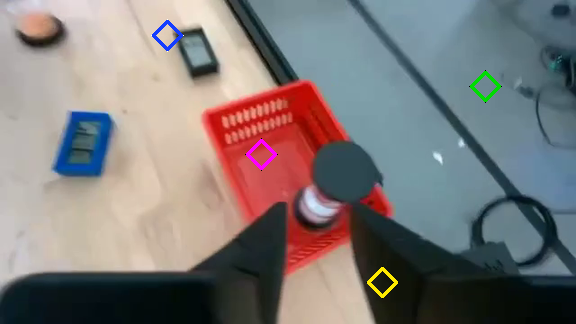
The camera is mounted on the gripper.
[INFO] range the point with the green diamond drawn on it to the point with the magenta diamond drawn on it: 180.3cm
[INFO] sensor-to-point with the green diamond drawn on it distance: 163.4cm
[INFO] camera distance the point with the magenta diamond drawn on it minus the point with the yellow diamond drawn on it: 23.0cm
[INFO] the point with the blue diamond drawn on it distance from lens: 35.7cm
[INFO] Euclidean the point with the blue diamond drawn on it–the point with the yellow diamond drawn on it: 38.2cm
